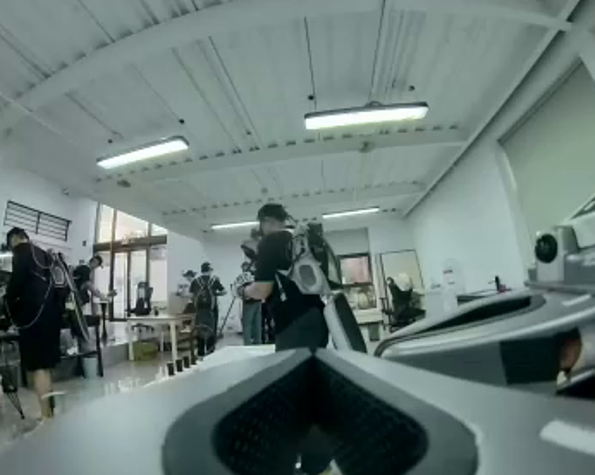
Please tell me the depth of the surface at x=284, y=66 as seen from the camera. In metres, please. Just the number. 1.87
For the log: distance between the surface at x=117, y=131 and the surface at x=368, y=286? In metres, please. Just the number. 4.40
Which has the larger depth value, the surface at x=148, y=123 or the surface at x=134, y=253? surface at x=134, y=253
How far is the surface at x=324, y=198 located from the surface at x=148, y=123? In metres, please. Just the number. 2.99
Estimate depth: the surface at x=90, y=78. In metres, please. Just the number. 1.48
Estimate the distance from the camera to the surface at x=368, y=286. In metres, please. Just the number. 4.57
Depth of the surface at x=324, y=198 from the viewer? In metres, please. Just the number. 4.51
